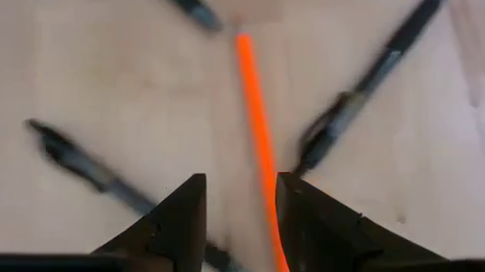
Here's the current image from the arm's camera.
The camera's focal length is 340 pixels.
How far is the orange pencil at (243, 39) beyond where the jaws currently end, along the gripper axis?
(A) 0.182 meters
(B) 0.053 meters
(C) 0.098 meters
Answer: (C)
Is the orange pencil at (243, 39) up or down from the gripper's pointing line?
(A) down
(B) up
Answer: (B)
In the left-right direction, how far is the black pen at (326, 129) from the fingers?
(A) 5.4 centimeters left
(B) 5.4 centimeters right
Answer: (B)
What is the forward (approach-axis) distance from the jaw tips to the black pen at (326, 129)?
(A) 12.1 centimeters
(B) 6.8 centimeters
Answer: (B)
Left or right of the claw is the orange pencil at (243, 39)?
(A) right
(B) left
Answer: (A)
